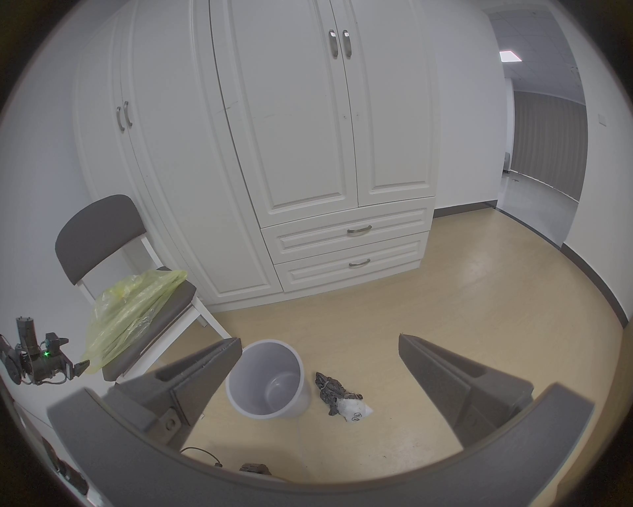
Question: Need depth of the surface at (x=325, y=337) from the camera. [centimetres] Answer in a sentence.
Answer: The surface at (x=325, y=337) is at a depth of 70.2 cm.

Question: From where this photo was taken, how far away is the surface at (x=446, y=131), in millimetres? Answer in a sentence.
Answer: Measured from the camera, the surface at (x=446, y=131) is 983 mm away.

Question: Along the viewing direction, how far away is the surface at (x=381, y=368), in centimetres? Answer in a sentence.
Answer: The surface at (x=381, y=368) has a depth from the camera of 54.9 cm.

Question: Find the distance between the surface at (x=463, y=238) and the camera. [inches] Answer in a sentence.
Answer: The surface at (x=463, y=238) has a depth from the camera of 43.0 in.

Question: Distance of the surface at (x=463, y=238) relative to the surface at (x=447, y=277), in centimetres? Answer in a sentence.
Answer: A string stretched from the surface at (x=447, y=277) to the surface at (x=463, y=238) would measure 54.6 cm.

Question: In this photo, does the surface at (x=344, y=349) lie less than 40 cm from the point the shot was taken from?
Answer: No

